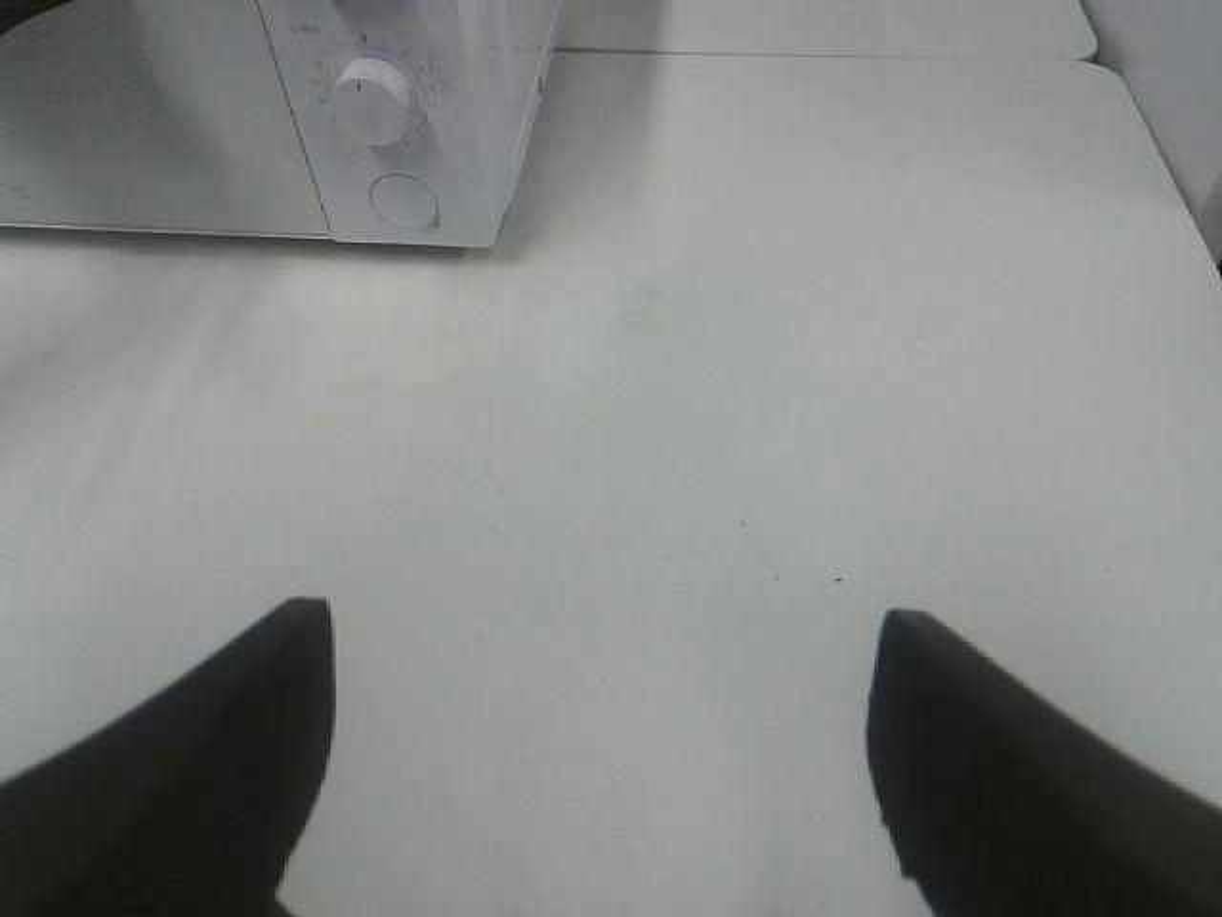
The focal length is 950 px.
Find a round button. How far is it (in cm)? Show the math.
Location: (405, 201)
Edge pixels: (371, 201), (436, 201)
Span in the image = 436 − 371 = 65 px
True span ≈ 3.5 cm
Depth = focal length × true span / span in the image = 950 × 3.5 / 65 = 51.2 cm
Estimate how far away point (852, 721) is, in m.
0.364
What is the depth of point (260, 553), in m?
0.421
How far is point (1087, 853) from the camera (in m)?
0.080
